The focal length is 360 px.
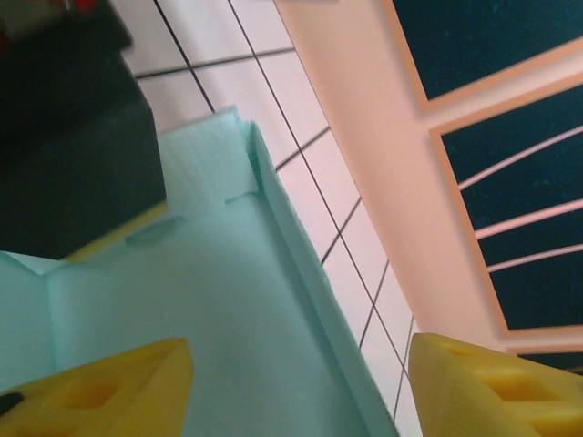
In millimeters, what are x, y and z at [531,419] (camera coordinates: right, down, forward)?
(38, 31, 56)

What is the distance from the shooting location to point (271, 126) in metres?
0.34

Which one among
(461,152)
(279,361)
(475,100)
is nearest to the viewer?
(279,361)

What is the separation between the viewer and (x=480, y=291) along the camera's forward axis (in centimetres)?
50.6

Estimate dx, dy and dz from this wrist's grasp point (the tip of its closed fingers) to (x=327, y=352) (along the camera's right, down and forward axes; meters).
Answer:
(0.011, 0.012, 0.035)

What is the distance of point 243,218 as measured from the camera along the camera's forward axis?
148 millimetres

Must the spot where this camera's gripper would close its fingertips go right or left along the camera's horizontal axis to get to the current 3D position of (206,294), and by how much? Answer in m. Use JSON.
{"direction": "left", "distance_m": 0.035}

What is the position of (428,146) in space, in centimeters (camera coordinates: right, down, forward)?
(17.1, -9.5, 44.8)

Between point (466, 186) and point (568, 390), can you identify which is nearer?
point (568, 390)

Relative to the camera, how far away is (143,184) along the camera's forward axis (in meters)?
0.10

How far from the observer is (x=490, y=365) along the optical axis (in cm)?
7.1

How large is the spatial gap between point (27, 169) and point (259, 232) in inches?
3.23

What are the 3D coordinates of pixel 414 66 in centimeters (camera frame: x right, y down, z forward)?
(14.3, -18.2, 41.5)

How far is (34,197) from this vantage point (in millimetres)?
85

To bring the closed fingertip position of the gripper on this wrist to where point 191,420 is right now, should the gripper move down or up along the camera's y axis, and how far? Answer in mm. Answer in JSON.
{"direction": "down", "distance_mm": 34}

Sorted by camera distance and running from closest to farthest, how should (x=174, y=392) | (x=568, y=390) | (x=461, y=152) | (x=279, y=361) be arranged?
(x=568, y=390) < (x=174, y=392) < (x=279, y=361) < (x=461, y=152)

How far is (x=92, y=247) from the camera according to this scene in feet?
0.35

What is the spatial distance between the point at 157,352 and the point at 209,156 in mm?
74

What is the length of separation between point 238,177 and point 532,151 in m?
0.40

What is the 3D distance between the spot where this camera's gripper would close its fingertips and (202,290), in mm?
62

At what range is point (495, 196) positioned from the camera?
444mm

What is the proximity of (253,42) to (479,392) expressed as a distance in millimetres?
359

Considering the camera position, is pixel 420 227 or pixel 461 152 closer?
pixel 461 152

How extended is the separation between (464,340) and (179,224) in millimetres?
541

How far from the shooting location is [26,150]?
77 millimetres

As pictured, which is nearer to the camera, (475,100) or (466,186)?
(475,100)

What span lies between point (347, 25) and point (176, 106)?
0.28 metres
